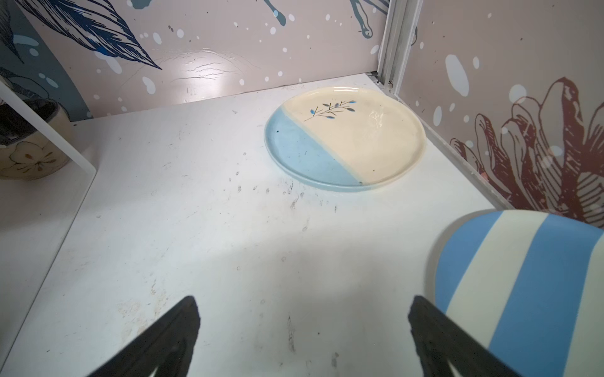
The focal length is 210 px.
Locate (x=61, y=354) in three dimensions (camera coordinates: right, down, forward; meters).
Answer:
(-0.174, 0.113, 0.153)

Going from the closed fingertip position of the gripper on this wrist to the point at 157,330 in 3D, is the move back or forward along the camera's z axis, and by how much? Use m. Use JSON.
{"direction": "back", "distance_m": 0.023}

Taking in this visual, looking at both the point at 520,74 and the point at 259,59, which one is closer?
the point at 520,74

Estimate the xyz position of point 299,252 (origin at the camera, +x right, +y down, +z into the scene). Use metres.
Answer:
(-0.002, 0.057, 0.196)

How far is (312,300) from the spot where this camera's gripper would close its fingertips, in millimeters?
83

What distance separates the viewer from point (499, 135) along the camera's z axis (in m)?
0.28

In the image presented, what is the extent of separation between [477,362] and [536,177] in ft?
0.98

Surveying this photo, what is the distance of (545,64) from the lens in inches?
8.78

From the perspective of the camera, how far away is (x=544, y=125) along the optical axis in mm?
234

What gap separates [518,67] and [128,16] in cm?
54.9

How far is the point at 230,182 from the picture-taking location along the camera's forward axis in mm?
255

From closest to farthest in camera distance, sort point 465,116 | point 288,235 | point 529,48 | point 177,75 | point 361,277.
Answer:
point 361,277 → point 288,235 → point 529,48 → point 465,116 → point 177,75

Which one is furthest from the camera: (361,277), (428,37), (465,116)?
(428,37)

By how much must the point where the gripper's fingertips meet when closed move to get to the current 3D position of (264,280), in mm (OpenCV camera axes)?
(-33, 24, 86)

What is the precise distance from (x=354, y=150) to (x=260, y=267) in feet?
0.57

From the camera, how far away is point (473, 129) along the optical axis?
314mm

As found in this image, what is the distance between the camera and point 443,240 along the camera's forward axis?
7.79 inches

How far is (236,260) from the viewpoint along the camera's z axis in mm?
193

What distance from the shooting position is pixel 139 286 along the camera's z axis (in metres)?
0.18

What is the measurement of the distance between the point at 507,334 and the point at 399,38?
0.45 meters

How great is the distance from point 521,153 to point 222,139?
0.39 meters

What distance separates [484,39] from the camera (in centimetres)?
27.6

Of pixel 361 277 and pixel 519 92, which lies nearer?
pixel 361 277

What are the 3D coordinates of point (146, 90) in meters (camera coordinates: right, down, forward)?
(-0.292, -0.169, 0.397)

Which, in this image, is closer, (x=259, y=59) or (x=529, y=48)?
(x=529, y=48)

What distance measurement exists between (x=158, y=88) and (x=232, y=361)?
0.44 meters

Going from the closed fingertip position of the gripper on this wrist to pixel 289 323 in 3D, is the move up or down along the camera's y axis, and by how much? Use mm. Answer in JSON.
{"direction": "down", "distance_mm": 46}
